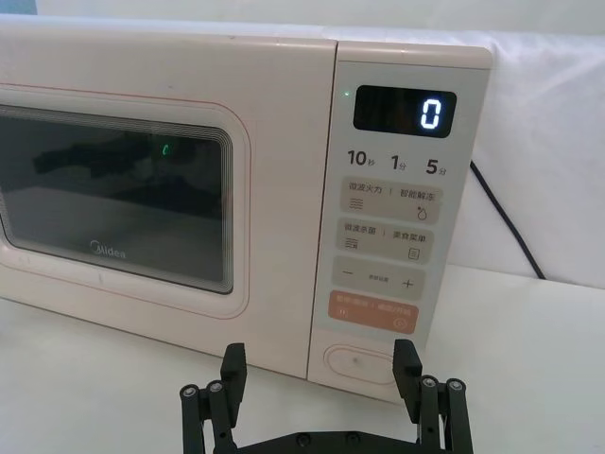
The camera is 24 centimetres above the table.
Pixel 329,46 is 25 centimetres above the table.
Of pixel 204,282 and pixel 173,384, pixel 204,282 is higher.
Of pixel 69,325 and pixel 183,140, pixel 183,140 is higher.
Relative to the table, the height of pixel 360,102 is 22 centimetres.
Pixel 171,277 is 8 centimetres above the table.
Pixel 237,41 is 25 centimetres above the table.
